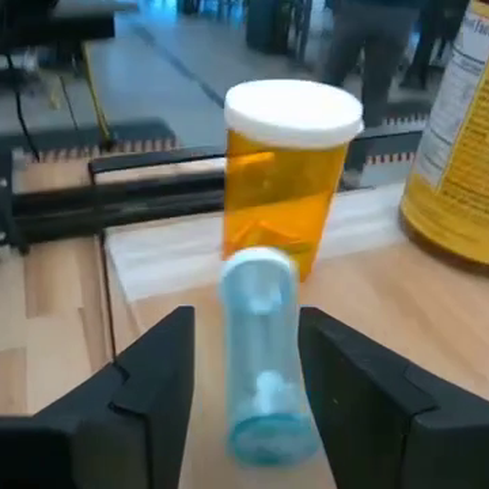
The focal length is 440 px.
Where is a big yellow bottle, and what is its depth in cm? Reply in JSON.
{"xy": [292, 117], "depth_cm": 13.3}
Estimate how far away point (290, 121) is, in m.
0.131
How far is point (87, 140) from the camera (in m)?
2.721
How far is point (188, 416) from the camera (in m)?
0.091
